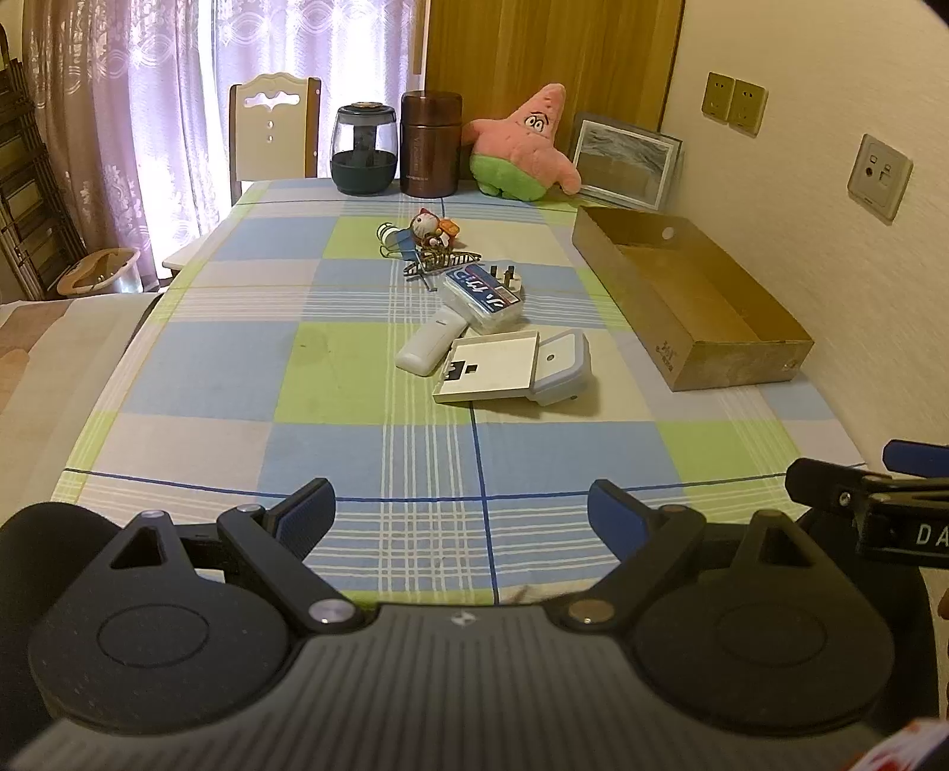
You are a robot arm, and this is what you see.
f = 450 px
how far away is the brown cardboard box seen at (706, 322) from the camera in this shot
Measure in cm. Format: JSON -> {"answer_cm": 53.3}
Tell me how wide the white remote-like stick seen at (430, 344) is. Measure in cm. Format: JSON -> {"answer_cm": 3.7}
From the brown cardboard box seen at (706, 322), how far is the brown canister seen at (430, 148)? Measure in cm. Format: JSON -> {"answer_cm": 53.2}
